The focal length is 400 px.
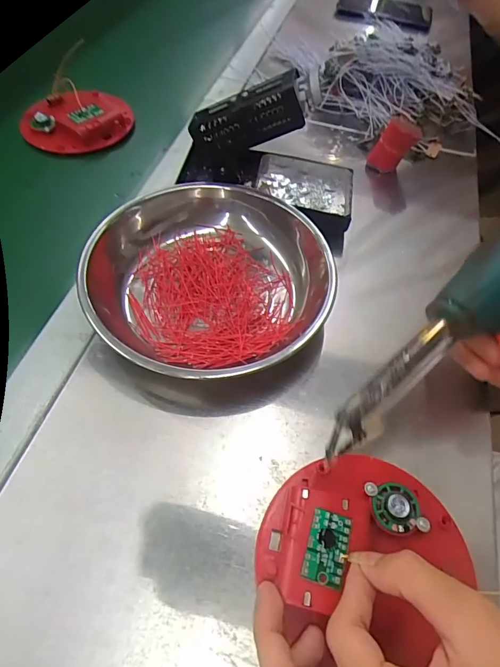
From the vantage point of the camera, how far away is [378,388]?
0.728ft

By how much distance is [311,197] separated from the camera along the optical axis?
39.6 centimetres

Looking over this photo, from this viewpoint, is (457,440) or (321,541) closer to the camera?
(321,541)

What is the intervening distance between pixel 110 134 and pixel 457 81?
0.432m

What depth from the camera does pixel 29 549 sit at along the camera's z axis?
0.231 m

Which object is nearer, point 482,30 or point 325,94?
point 325,94

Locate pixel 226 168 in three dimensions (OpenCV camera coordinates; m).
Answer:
(-0.022, -0.155, 0.377)

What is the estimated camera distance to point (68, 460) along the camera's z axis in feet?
0.840

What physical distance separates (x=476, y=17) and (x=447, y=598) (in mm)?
801

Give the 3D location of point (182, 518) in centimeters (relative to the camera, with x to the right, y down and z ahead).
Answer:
(-4.2, 11.3, 24.7)

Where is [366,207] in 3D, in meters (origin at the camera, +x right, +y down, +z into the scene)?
(0.147, -0.160, 0.510)

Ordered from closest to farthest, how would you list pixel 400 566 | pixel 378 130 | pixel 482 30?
pixel 400 566 → pixel 378 130 → pixel 482 30

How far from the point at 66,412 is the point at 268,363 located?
0.144 meters

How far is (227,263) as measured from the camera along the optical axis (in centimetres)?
35.1

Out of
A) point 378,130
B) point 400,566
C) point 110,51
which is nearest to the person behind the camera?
point 400,566

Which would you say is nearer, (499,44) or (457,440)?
(457,440)

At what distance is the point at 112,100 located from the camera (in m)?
0.471

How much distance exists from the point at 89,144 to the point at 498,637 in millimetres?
505

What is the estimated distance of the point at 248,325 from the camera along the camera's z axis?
1.042 feet

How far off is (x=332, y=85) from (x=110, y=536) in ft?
1.737

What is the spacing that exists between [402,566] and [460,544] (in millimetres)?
73

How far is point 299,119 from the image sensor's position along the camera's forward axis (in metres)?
0.319

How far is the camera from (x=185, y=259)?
34.2 cm
